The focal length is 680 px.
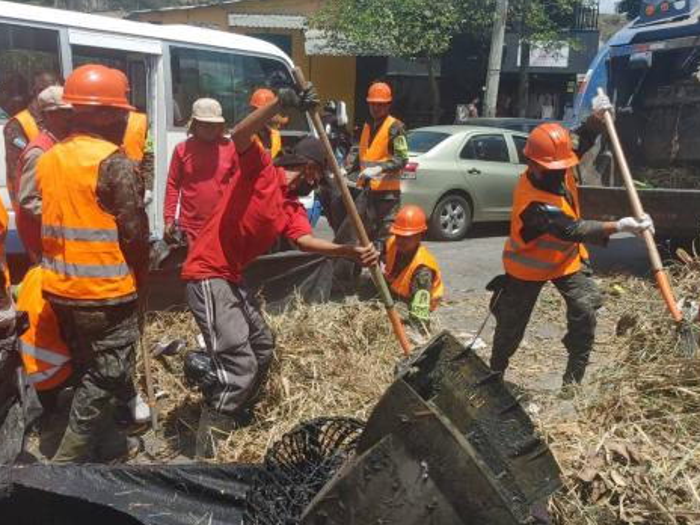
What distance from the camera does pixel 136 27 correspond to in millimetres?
6835

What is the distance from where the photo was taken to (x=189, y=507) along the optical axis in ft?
7.53

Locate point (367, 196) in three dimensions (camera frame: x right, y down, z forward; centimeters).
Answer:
(18, -67, 691)

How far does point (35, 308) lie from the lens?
3.40m

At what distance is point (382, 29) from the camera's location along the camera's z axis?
18.6 metres

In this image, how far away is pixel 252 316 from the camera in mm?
3531

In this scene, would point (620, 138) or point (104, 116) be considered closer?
point (104, 116)

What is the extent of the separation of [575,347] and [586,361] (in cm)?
11

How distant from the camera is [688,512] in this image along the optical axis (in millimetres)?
2114

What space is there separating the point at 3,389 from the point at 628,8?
1298 inches

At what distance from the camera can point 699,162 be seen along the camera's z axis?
7.82 meters

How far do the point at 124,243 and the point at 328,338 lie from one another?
166 cm

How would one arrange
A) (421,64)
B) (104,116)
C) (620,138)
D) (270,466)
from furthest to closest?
1. (421,64)
2. (620,138)
3. (104,116)
4. (270,466)

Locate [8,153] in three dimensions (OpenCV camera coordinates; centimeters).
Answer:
(-241, -77, 467)

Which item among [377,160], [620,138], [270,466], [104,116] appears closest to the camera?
[270,466]

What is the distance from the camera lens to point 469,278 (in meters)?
7.65

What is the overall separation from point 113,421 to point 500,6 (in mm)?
14733

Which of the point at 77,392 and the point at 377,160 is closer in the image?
the point at 77,392

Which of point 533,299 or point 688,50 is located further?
point 688,50

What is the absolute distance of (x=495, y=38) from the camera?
632 inches

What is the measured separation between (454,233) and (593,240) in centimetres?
605

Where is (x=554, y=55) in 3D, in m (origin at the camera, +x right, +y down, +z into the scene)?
(6.63, -6.74, 21.99)

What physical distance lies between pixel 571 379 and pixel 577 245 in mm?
808
